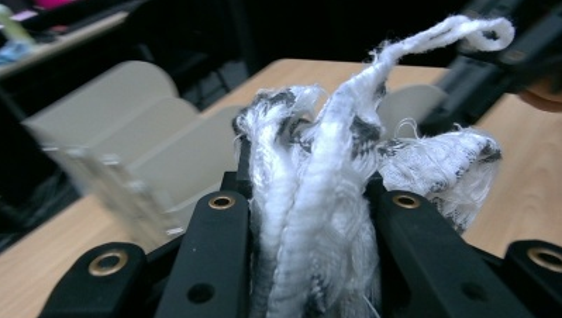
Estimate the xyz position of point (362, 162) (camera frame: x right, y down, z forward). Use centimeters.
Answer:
(2.2, 0.1, 8.2)

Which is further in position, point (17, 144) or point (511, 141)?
point (17, 144)

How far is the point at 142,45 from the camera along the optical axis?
170.2cm

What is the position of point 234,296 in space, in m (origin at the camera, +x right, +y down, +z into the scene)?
(-0.008, 0.022, 0.049)

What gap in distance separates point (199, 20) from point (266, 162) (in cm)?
189.4

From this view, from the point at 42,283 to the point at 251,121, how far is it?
14.91 inches

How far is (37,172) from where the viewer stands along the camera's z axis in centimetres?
180.1

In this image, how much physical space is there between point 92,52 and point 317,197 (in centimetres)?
187.2

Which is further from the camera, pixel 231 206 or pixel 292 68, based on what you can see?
pixel 292 68

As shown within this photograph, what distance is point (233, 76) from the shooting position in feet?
6.203

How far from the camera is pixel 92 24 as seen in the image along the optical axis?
1491 mm

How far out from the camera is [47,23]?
1547 millimetres

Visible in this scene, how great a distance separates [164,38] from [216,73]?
357 millimetres

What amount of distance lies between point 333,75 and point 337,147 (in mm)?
493

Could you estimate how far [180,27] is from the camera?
1.810 meters

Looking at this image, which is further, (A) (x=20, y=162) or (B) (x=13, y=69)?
(A) (x=20, y=162)

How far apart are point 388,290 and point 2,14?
6.070 feet

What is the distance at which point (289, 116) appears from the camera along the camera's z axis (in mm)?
85

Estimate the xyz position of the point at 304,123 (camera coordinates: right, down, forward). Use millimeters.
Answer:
(7, -10, 85)

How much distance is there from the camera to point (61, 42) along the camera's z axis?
4.529ft

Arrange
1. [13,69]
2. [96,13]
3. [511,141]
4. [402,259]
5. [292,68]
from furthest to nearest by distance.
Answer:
[96,13] → [13,69] → [292,68] → [511,141] → [402,259]

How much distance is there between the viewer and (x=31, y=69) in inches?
56.03

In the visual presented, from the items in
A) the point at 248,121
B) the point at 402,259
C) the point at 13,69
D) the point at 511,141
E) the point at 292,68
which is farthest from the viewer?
the point at 13,69
